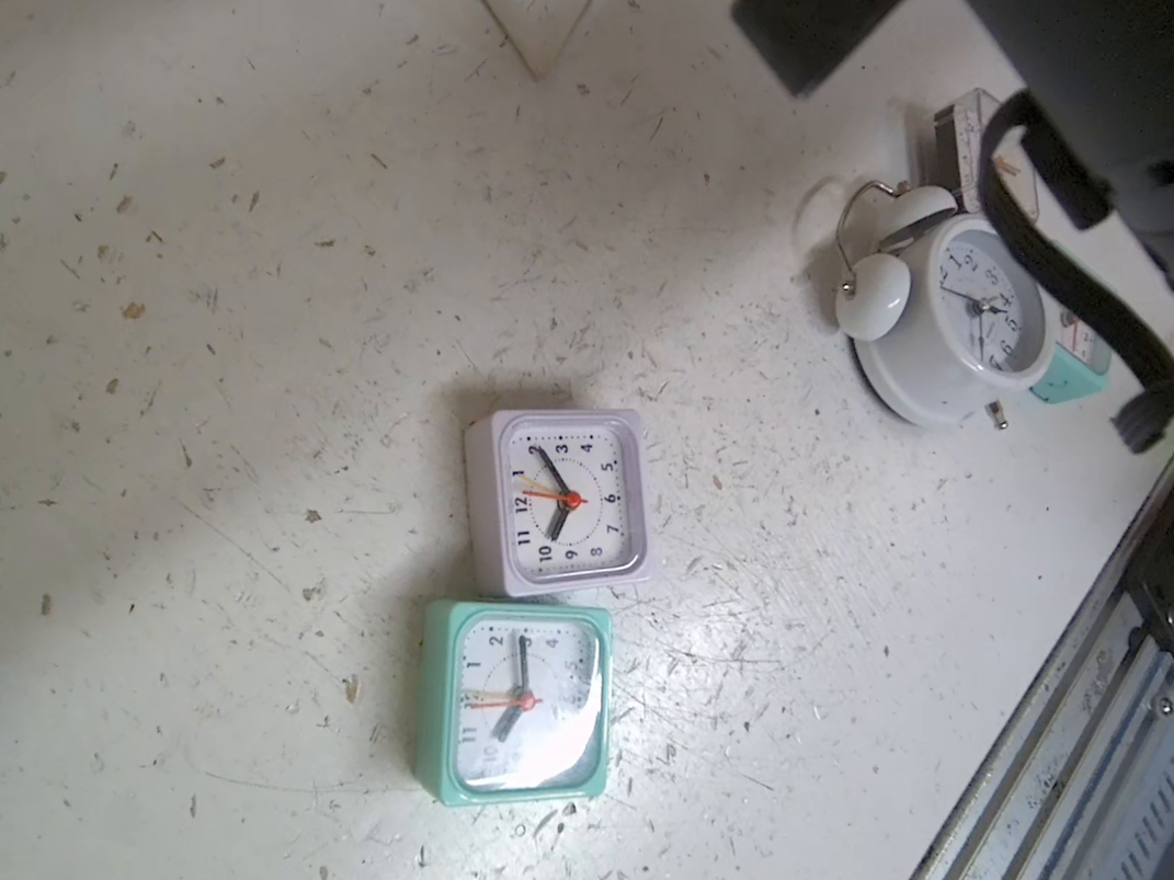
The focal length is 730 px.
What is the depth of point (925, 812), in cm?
33.9
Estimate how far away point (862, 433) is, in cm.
35.0
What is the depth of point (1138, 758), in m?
0.404
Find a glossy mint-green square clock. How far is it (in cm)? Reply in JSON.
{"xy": [517, 661], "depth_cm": 23.8}
